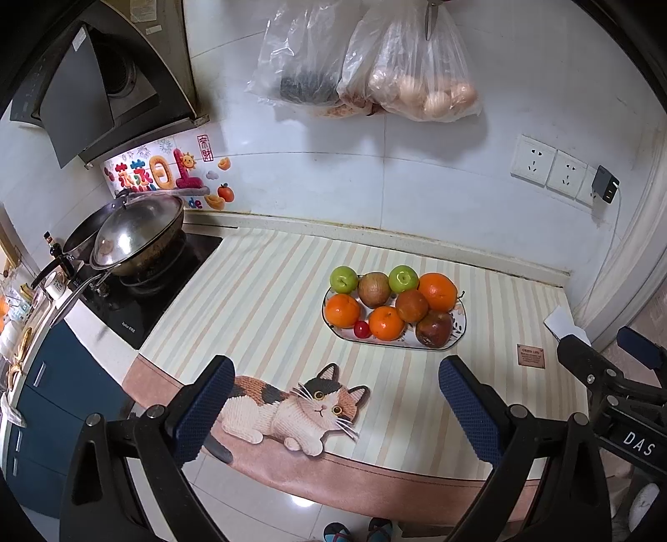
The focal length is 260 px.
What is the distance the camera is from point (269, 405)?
38.2cm

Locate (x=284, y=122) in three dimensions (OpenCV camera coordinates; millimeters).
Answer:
(-111, -348, 467)

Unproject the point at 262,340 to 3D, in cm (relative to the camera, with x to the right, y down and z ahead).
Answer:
(-13.9, 11.1, 46.8)

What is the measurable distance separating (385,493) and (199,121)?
78.5 centimetres

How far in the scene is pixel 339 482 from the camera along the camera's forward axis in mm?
291

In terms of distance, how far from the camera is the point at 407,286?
0.428 m

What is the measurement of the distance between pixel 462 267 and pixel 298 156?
0.467m

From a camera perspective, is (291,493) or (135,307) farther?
(135,307)

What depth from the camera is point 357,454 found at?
321 mm

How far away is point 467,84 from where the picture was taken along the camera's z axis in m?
0.260

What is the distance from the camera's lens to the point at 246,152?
54.7 centimetres

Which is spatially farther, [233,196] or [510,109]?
[233,196]

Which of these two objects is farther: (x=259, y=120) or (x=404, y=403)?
(x=259, y=120)

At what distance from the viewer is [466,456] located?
295mm

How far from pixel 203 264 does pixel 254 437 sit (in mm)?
471

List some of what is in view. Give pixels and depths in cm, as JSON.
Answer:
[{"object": "wok", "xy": [138, 238], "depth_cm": 45.7}]

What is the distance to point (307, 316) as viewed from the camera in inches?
19.77

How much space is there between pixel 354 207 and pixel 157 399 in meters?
0.607
